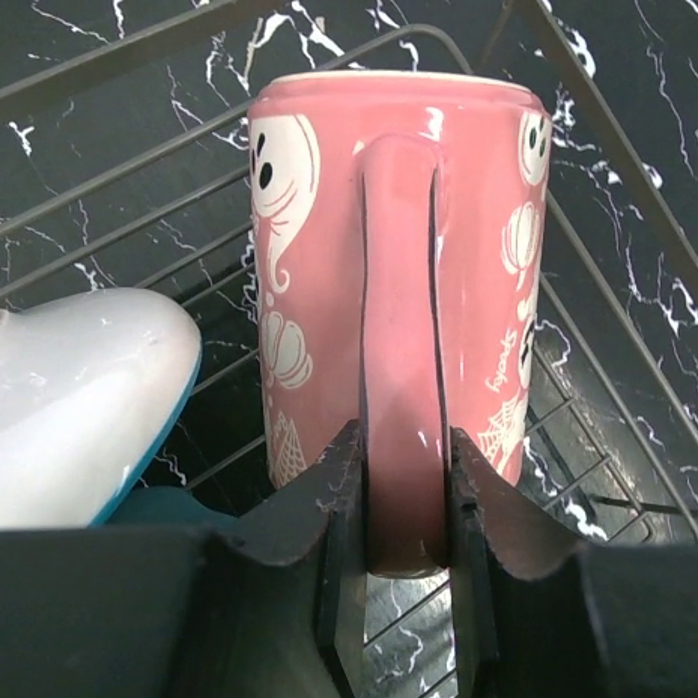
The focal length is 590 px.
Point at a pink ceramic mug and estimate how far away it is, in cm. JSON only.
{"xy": [399, 181], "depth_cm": 12.6}
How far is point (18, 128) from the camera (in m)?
0.244
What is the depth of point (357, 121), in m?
0.131
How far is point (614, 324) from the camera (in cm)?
29.4
